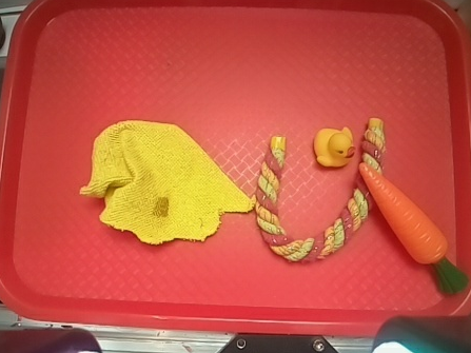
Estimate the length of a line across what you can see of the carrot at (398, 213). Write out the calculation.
Physical span ≈ 12.7 cm
Endpoints: (359, 170), (465, 286)
Span in the image = √((465 - 359)² + (286 - 170)²) = 157 px
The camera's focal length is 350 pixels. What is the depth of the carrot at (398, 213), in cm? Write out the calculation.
Depth = focal length × physical span / span in the image = 350 × 12.7 / 157 = 28.3 cm
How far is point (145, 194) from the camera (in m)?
0.293
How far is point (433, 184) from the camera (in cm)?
29.6
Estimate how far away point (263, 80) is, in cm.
30.9
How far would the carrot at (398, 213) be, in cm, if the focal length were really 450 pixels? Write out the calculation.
Depth = focal length × physical span / span in the image = 450 × 12.7 / 157 = 36.4 cm
